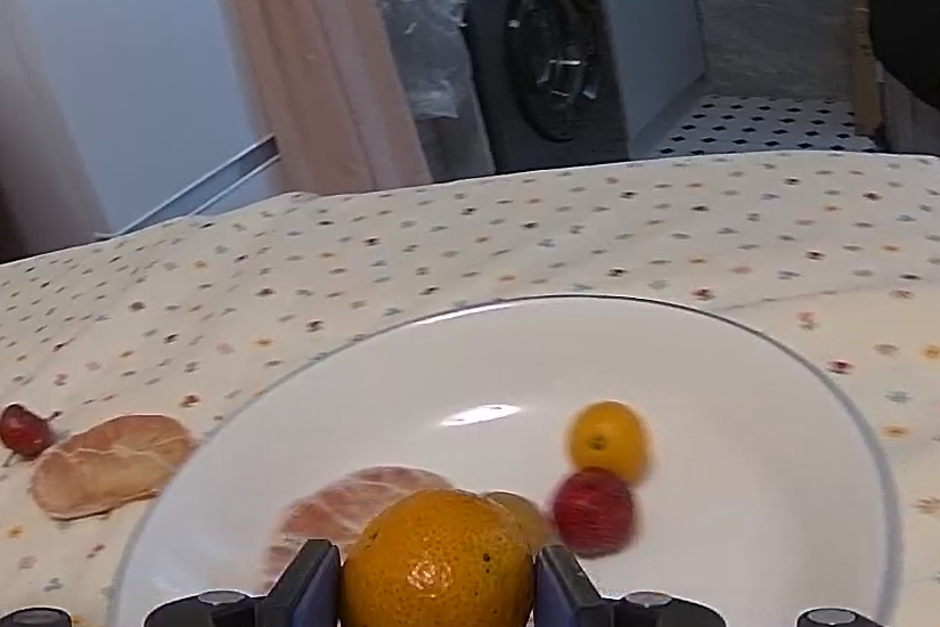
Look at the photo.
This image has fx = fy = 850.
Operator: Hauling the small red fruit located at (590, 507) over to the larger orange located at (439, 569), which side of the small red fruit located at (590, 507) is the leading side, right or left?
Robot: left
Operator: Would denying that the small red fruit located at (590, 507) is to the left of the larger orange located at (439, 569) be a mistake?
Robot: no
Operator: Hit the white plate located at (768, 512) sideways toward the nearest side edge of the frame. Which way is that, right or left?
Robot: right
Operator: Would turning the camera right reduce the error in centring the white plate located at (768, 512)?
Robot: yes
